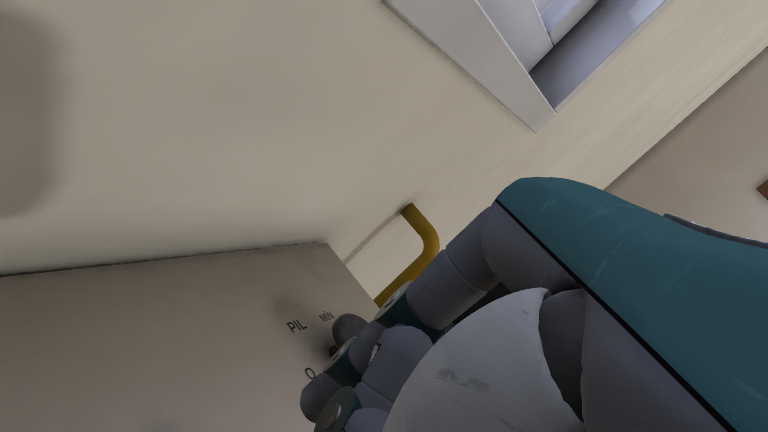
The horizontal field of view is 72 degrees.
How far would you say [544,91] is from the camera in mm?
591

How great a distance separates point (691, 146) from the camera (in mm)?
2396

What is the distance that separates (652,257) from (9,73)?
16.5 cm

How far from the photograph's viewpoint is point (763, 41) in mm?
1923

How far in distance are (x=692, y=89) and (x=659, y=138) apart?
0.842m

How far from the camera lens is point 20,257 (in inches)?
8.22

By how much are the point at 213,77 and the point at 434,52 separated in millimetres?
145

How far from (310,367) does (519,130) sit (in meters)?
0.378

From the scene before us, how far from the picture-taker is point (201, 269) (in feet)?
0.966

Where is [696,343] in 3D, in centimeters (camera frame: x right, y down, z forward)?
(3.6, 1.5, 6.1)

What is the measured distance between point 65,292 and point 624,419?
0.225 metres

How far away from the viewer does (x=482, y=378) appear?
0.270 feet

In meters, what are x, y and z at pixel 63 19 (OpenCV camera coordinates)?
(-0.088, -0.054, 0.146)

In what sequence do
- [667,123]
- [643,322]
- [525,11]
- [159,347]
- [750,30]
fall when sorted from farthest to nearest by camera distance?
[667,123] > [750,30] > [525,11] > [159,347] > [643,322]

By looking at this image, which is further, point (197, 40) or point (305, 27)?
point (305, 27)

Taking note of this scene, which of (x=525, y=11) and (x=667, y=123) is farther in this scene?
(x=667, y=123)

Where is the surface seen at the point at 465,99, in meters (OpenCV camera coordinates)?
(0.061, -0.087, 0.395)

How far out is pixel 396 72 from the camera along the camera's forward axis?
0.962ft

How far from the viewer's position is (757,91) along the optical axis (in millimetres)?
2293

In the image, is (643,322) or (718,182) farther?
(718,182)

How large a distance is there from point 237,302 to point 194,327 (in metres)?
0.039

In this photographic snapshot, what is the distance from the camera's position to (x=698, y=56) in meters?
1.071

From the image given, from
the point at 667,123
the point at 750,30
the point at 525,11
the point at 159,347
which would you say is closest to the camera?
the point at 159,347
